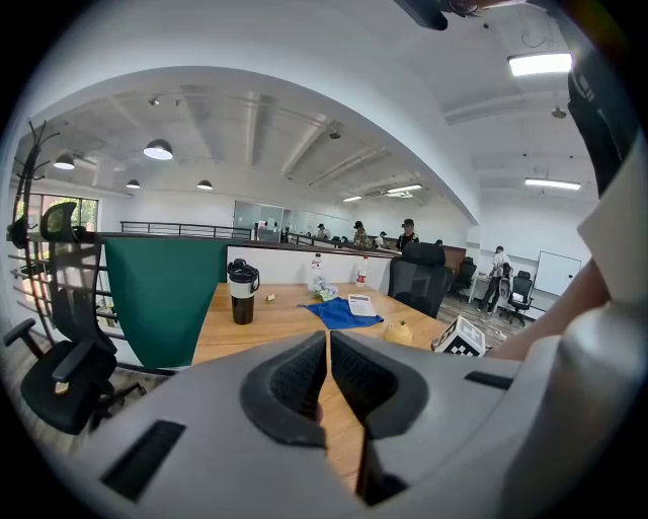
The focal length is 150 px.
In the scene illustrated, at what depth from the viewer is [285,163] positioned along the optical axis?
4.74 metres

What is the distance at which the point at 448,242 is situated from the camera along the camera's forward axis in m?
3.84

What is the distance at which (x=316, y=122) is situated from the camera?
2.54 m

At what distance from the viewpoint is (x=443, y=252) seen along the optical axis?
1042 millimetres

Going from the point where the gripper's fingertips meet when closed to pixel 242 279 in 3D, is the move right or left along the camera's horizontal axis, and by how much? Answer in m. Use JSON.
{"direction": "left", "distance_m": 0.256}

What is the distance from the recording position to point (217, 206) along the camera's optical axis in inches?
187.47

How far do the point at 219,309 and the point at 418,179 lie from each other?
17.546 ft

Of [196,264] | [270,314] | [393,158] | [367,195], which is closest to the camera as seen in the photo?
[270,314]

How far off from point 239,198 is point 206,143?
2.18 m

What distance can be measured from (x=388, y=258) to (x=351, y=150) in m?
3.69

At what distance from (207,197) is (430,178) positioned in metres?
6.47

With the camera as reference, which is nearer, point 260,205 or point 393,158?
point 393,158

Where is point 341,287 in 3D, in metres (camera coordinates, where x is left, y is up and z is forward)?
(-0.126, -0.212, 1.036)

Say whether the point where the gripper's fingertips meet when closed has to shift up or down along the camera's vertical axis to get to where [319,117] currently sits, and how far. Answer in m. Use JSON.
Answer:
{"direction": "up", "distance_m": 2.864}

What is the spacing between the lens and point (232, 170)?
4.57 meters

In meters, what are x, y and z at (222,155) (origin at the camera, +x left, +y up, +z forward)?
(3.355, 3.362, 3.923)

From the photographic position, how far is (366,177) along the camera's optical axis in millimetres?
4747

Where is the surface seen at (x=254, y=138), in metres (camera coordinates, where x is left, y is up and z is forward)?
(1.903, 3.280, 3.352)

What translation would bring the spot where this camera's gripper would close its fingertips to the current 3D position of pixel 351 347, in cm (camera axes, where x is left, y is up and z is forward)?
(-0.9, 0.0, -2.8)

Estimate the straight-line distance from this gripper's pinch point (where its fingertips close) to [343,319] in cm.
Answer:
53.6

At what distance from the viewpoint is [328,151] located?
150.30 inches

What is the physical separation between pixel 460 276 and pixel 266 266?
5.09 meters

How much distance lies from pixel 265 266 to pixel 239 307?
425 millimetres

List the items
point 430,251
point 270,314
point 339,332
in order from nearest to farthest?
point 339,332, point 270,314, point 430,251

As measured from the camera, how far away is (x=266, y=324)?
50.2 centimetres

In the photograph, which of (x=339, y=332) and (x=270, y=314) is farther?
(x=270, y=314)

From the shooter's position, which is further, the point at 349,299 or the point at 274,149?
the point at 274,149
